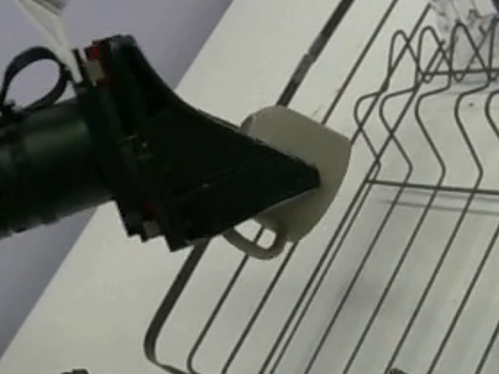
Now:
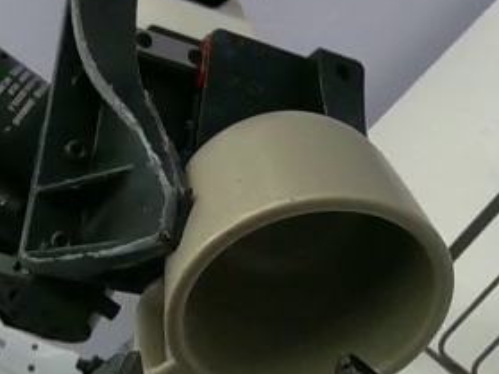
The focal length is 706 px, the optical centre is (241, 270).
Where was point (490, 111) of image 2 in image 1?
hidden
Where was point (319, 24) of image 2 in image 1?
hidden
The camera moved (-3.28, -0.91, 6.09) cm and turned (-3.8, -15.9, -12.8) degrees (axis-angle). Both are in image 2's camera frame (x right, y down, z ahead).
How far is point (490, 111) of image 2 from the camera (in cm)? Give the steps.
Same point in image 1: hidden, so can't triangulate
Estimated depth: about 68.7 cm
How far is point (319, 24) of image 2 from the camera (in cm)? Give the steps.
Same point in image 1: hidden, so can't triangulate
Estimated depth: about 80.9 cm
